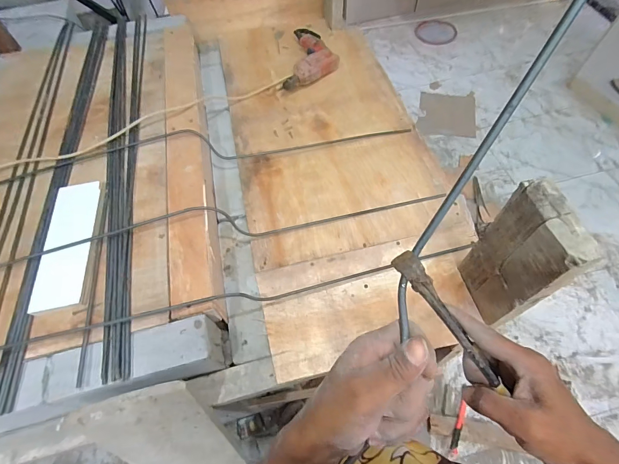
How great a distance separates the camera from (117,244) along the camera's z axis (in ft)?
2.083

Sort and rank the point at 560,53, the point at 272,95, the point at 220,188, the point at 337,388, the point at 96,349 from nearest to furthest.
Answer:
the point at 337,388 < the point at 96,349 < the point at 220,188 < the point at 272,95 < the point at 560,53

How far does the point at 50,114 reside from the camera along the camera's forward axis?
838 mm

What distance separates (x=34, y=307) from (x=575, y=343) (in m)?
1.729

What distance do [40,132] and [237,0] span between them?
2.392 feet

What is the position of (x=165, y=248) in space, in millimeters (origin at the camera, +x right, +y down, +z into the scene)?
(-278, 33, 634)

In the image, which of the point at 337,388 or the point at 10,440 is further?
the point at 10,440

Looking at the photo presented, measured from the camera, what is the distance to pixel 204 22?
3.659 feet

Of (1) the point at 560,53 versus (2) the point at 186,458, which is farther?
(1) the point at 560,53

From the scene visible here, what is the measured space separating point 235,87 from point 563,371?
157.3 centimetres

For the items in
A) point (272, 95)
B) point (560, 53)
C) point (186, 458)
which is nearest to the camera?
point (186, 458)

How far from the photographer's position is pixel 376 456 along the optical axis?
380 mm

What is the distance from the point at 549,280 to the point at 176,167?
28.58 inches

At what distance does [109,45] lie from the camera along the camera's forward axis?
3.275 ft

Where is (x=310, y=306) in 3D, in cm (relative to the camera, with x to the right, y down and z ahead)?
(0.2, 15.0, 65.9)

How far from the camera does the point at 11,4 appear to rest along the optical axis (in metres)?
1.349

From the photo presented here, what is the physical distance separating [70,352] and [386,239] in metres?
0.626

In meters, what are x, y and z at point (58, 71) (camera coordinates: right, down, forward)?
(-0.706, -0.451, 0.919)

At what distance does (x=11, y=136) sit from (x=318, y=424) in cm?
100.6

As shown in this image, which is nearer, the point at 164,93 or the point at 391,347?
the point at 391,347

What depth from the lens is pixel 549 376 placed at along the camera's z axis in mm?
260

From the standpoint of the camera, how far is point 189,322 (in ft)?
1.842

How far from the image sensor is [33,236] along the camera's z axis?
65.6 cm
